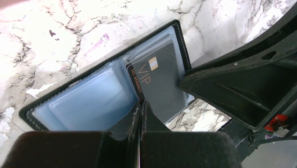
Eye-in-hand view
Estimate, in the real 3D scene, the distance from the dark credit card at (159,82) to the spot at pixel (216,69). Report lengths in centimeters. 5.4 cm
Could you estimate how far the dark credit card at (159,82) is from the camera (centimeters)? 15.3 cm
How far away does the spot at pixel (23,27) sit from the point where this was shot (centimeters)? 10.2 cm
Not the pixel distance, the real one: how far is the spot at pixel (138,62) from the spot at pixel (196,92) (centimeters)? 6.7 cm
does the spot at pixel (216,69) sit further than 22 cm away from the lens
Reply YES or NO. NO
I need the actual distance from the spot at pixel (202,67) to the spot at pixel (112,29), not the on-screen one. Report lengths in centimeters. 9.6 cm
